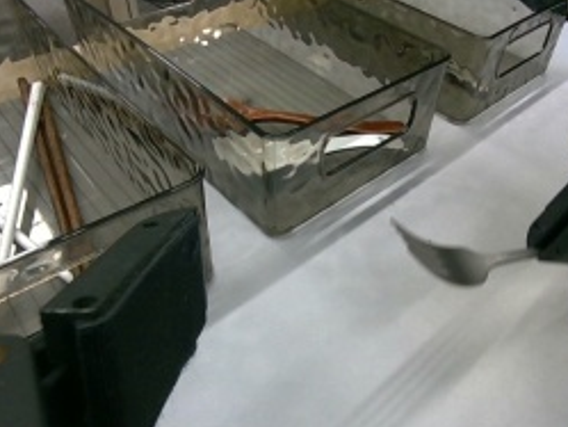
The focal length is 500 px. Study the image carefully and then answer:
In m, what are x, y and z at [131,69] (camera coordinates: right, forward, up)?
(-0.102, 0.350, 0.098)

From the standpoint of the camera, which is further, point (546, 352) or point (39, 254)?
point (546, 352)

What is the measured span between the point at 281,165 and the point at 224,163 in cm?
5.1

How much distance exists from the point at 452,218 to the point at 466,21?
284 mm

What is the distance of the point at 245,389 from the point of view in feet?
0.784

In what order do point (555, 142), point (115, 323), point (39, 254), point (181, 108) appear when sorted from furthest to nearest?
point (555, 142) > point (181, 108) > point (39, 254) > point (115, 323)

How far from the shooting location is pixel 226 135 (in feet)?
0.925

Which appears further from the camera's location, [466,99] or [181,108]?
[466,99]

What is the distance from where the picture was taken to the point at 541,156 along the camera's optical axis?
14.07 inches

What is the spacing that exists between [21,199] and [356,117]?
7.96 inches

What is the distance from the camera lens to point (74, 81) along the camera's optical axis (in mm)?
341

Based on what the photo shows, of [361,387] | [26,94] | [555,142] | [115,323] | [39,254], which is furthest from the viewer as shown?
[26,94]

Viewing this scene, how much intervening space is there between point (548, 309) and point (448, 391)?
0.270 ft

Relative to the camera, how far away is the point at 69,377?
0.228 feet

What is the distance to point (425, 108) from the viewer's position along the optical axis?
1.067 ft

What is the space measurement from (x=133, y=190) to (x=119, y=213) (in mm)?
116

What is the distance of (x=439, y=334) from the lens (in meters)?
0.255

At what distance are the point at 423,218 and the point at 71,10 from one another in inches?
11.94

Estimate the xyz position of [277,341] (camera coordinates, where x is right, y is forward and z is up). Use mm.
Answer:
(-3, 256, -65)

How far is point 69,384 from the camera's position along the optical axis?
6.9cm

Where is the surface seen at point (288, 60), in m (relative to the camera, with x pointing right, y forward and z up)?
(0.005, 0.449, 0.139)

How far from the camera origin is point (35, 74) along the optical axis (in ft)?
1.327

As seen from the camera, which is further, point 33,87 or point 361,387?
point 33,87
